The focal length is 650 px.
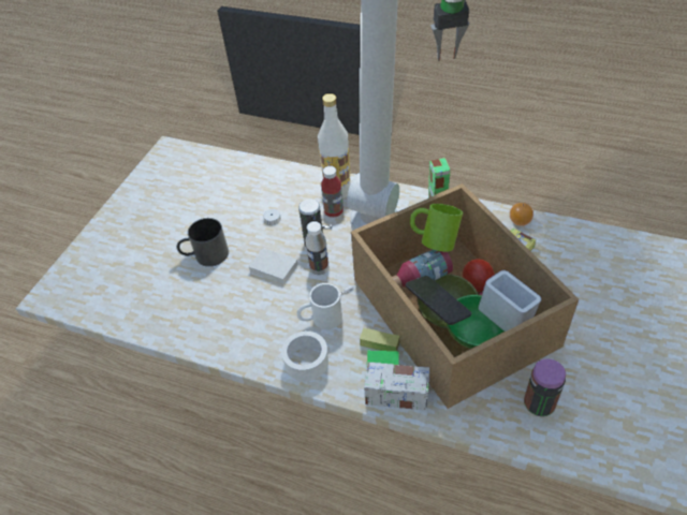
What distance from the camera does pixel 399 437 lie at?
6.964 feet

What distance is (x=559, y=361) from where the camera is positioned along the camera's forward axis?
1397 mm

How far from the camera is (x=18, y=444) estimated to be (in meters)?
2.188

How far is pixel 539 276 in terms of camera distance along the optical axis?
137.1cm

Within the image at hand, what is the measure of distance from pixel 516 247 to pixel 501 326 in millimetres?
183

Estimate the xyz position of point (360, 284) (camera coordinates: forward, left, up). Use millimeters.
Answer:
(1552, -40, -65)

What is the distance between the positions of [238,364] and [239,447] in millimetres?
799

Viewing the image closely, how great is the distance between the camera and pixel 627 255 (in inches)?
62.14

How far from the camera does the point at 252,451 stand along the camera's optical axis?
2122 millimetres

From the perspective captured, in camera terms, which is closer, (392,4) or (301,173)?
(392,4)

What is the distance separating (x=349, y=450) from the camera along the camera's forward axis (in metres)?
2.104

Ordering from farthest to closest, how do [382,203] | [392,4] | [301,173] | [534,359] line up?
[301,173], [382,203], [534,359], [392,4]

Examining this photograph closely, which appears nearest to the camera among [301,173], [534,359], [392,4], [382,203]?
[392,4]

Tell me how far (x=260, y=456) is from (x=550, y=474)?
1108 mm

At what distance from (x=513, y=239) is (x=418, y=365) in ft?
1.115

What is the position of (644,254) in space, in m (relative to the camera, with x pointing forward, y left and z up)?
(1.577, -0.728, 0.006)

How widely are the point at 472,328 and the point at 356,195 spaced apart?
17.06 inches

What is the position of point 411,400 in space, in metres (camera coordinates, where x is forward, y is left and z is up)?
(1.317, -0.138, -0.289)

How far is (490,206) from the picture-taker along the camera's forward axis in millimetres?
1718

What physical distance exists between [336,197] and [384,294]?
370mm

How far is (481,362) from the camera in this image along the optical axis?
49.82 inches

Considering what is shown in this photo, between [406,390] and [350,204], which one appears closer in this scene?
[406,390]

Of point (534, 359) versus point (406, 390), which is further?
point (534, 359)
